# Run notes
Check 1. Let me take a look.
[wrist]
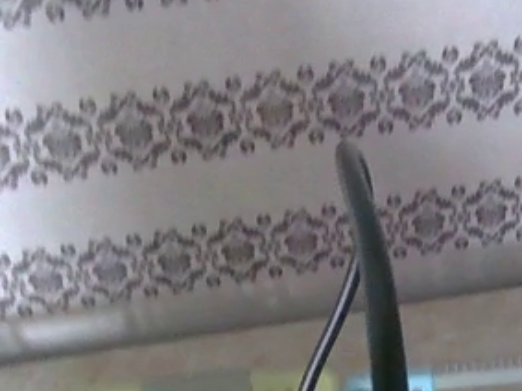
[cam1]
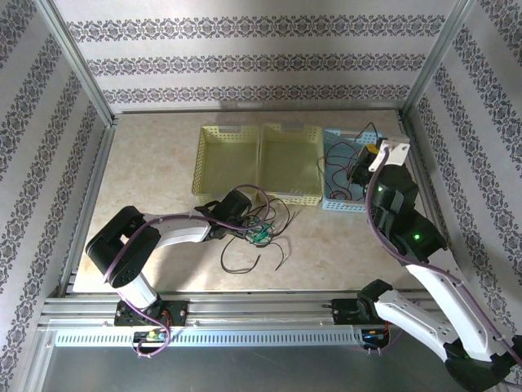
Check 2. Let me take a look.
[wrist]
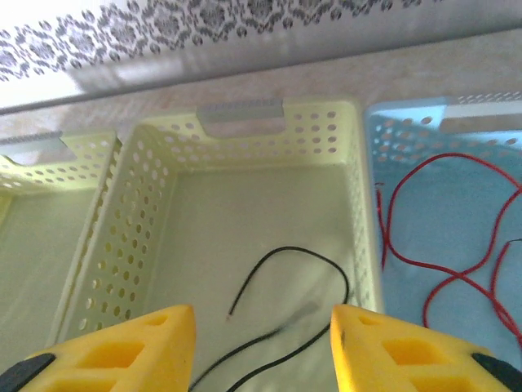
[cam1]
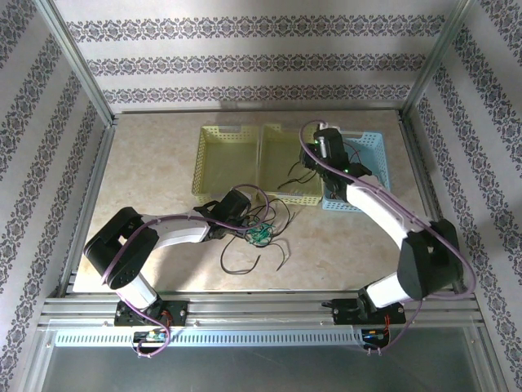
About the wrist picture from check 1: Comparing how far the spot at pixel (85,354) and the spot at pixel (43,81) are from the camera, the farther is the spot at pixel (85,354).
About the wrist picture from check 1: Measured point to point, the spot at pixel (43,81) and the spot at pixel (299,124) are 8.1 inches apart.
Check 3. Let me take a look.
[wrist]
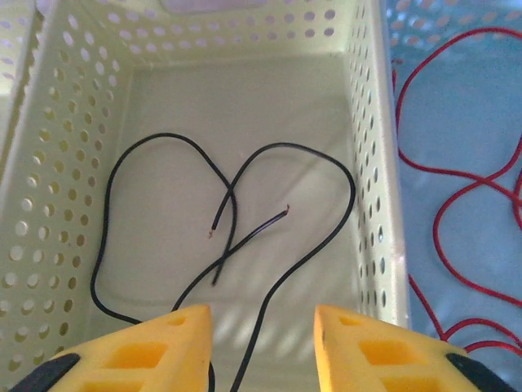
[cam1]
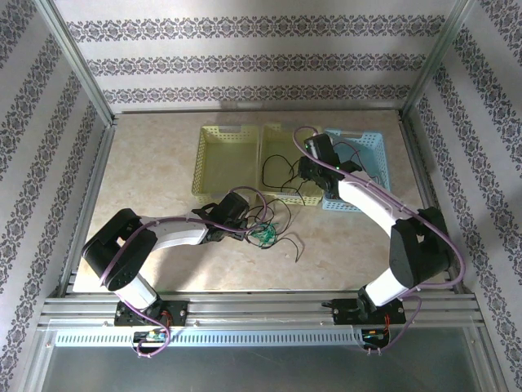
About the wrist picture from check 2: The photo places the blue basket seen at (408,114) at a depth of 10.1 inches.
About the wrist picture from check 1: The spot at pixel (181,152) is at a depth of 25.0 inches.
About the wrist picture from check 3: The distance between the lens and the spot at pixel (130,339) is 2.8 inches.
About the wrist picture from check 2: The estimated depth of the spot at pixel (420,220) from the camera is 11.4 inches.
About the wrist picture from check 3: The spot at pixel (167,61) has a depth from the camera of 11.0 inches.
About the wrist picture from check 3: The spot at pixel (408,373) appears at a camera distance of 2.3 inches.
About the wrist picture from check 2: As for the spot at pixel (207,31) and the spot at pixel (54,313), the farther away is the spot at pixel (207,31).
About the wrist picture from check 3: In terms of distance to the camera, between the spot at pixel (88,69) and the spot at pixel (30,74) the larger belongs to the spot at pixel (88,69).
